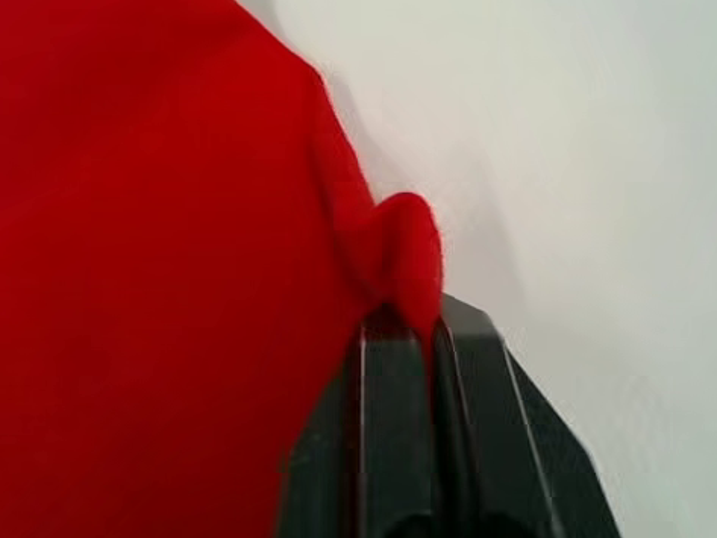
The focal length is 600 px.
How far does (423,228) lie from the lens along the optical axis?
0.287 ft

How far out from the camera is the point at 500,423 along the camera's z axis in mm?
63

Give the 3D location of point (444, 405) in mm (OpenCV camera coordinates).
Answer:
(10, 15, 67)

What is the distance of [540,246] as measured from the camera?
113mm

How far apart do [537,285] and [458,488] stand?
0.058 meters

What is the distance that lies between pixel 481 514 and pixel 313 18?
0.117 metres

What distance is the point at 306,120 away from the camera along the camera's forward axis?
11.9 centimetres

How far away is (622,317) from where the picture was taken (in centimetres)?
10.7

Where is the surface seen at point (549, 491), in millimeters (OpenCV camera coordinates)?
(19, 22, 58)

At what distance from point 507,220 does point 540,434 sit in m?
0.060

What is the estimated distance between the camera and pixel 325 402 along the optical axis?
0.069 meters

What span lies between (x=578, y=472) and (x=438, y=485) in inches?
0.57

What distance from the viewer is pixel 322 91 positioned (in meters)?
0.124

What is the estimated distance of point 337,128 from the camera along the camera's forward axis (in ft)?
0.383

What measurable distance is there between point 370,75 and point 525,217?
4.7cm

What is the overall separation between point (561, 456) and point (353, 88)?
0.094 m

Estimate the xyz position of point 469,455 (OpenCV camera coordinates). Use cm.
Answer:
(1.1, 1.9, 6.0)

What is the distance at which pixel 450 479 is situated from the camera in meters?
0.063
